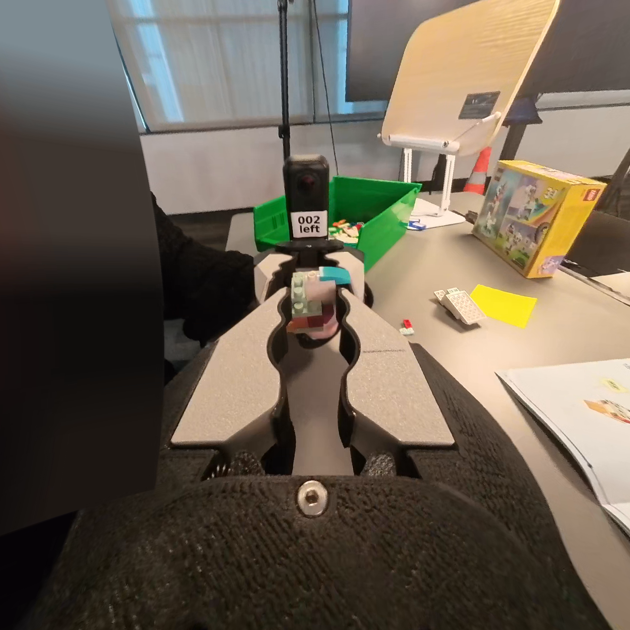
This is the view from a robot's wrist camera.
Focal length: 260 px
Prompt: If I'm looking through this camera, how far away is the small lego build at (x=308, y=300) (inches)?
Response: 5.6

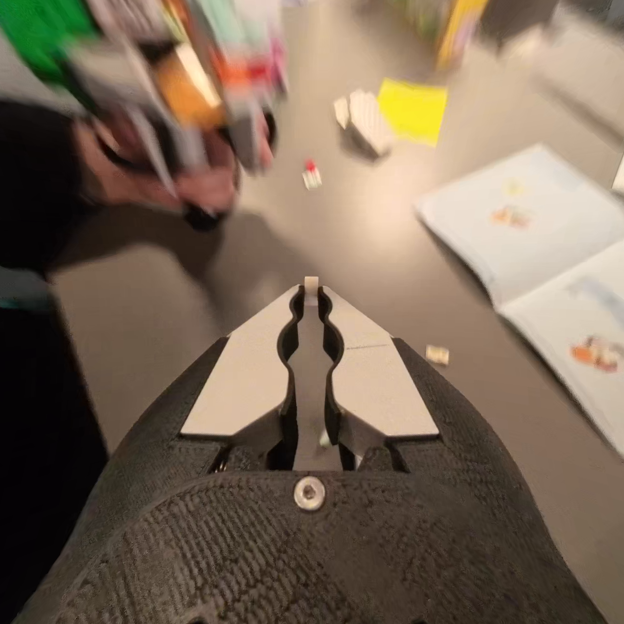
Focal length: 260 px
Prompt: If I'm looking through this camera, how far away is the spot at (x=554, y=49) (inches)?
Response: 14.1

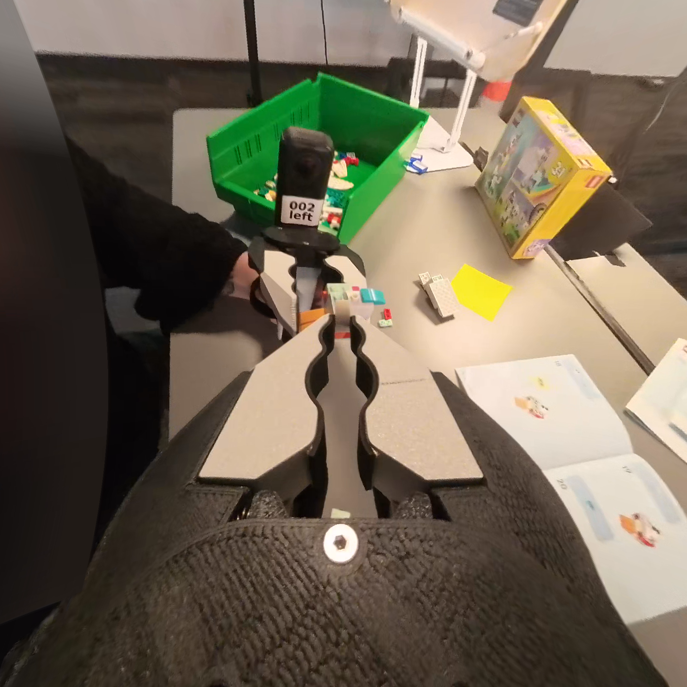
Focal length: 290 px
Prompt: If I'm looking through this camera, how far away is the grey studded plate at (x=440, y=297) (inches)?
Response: 15.2

